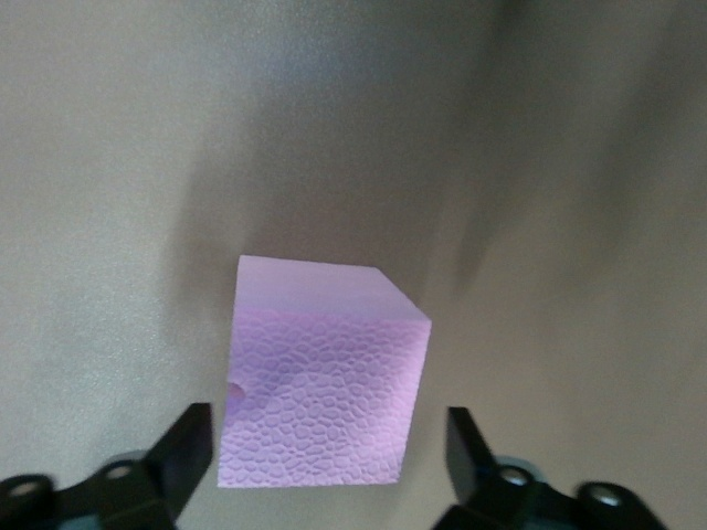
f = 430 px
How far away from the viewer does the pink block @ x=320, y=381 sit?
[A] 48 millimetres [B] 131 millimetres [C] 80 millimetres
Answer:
[B]
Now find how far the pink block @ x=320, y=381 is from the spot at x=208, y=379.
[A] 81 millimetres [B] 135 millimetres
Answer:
[A]
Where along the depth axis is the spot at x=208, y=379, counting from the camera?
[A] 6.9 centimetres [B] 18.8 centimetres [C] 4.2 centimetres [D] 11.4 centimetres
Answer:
[B]
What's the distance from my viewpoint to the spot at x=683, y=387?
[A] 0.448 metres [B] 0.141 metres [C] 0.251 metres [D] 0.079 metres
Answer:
[C]
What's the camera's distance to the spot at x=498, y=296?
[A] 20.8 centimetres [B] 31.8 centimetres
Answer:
[A]
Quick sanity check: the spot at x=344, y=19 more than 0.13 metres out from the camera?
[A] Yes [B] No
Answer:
[A]
